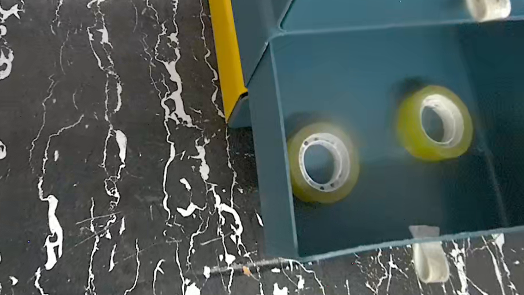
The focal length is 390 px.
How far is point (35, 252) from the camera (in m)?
0.297
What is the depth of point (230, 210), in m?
0.326
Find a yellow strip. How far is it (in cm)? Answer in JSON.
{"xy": [233, 89], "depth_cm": 30.6}
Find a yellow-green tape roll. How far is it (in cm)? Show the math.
Location: (432, 99)
Edge pixels: (397, 128), (470, 118)
Span in the image = sqrt((470 - 397)^2 + (128 - 118)^2) = 74 px
Physical span: about 5.1 cm
Depth = focal length * physical span / span in the image = 390 * 5.1 / 74 = 26.9 cm
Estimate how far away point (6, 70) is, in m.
0.340
